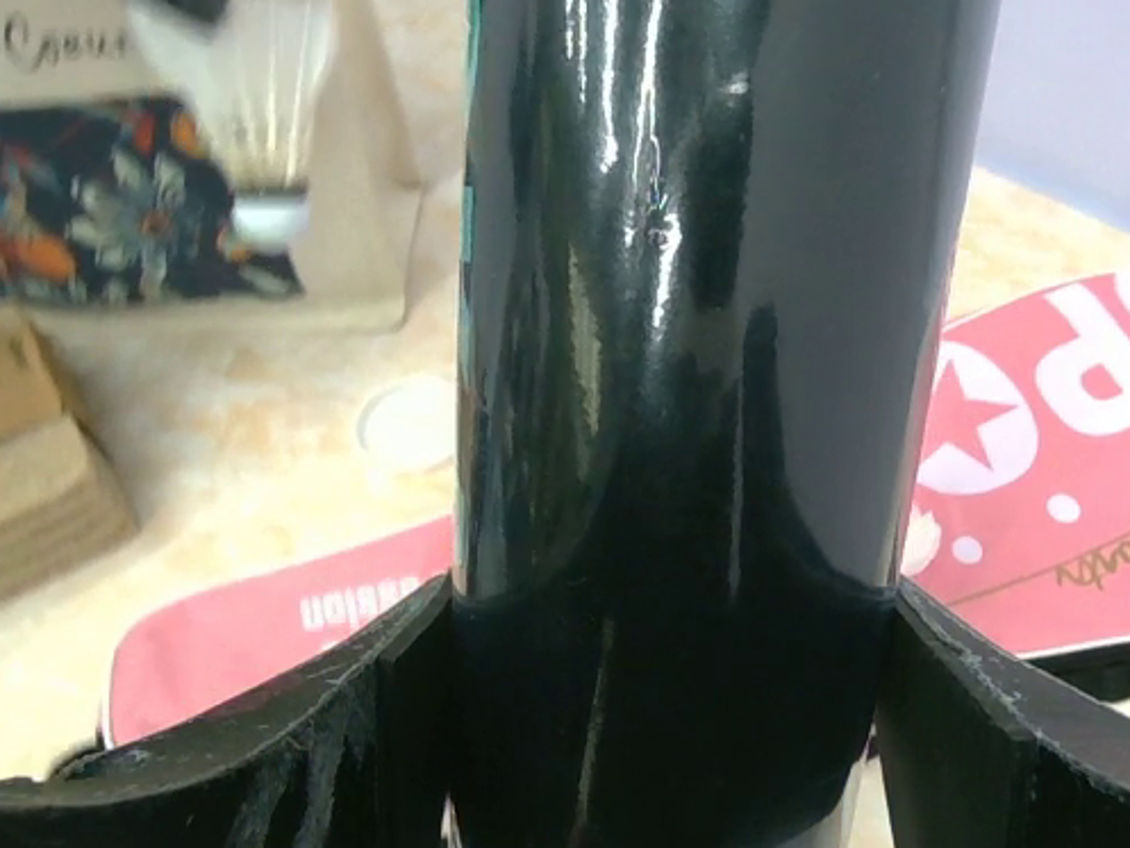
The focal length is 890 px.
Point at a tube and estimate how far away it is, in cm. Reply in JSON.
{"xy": [724, 117], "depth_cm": 8.7}
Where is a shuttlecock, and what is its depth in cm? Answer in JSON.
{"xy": [248, 76], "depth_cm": 29.7}
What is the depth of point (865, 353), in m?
0.100
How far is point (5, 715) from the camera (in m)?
0.408
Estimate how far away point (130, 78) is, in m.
0.420
